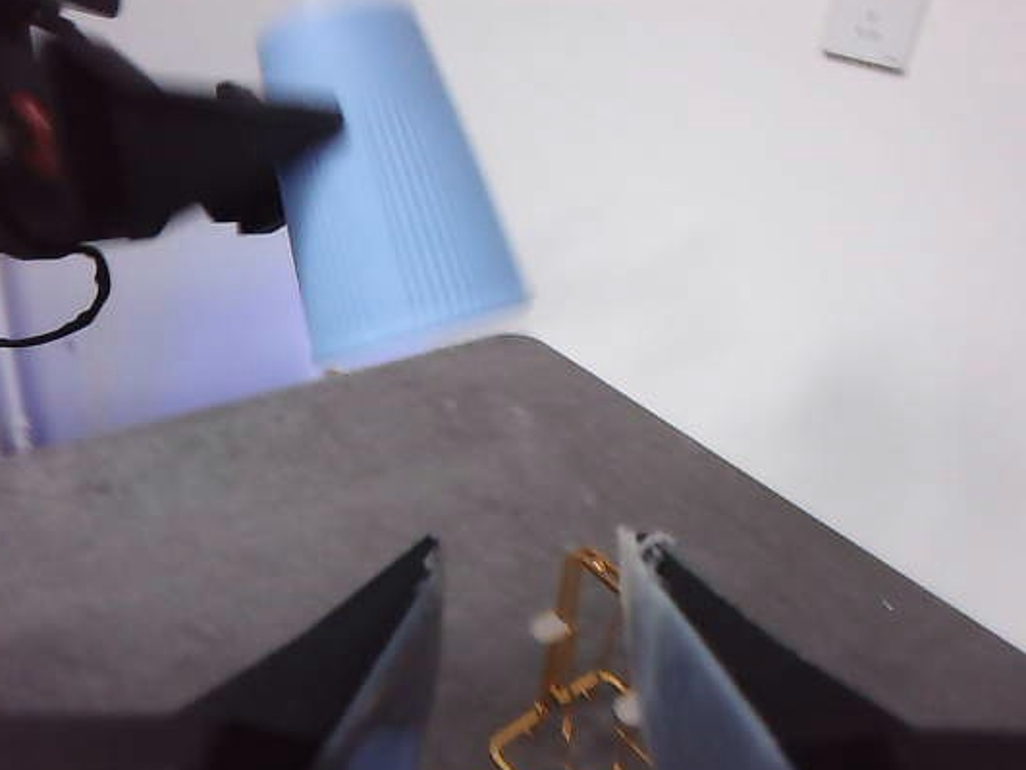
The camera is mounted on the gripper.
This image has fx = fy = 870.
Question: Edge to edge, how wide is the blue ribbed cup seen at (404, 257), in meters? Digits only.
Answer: 0.062

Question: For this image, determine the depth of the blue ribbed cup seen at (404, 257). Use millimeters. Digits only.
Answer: 260

